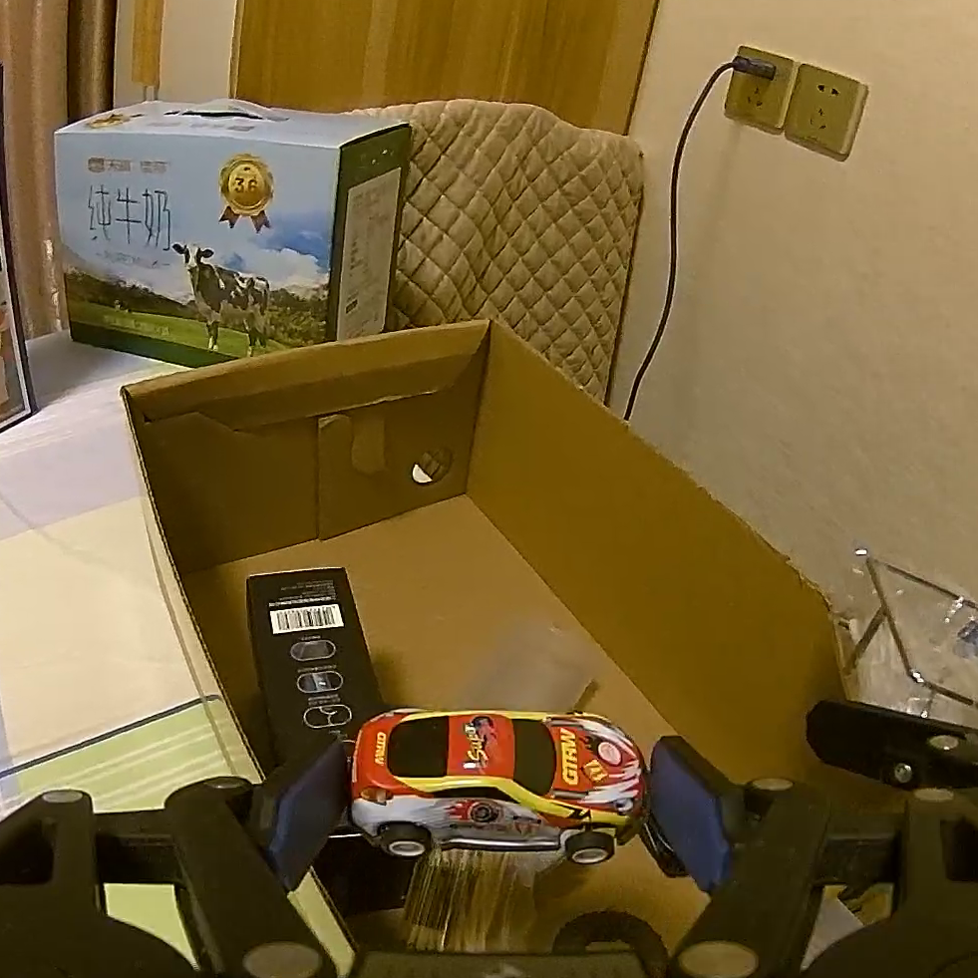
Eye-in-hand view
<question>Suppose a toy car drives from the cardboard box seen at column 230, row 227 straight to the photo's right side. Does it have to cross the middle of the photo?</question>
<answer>yes</answer>
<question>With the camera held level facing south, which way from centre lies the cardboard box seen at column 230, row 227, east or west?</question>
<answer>east</answer>
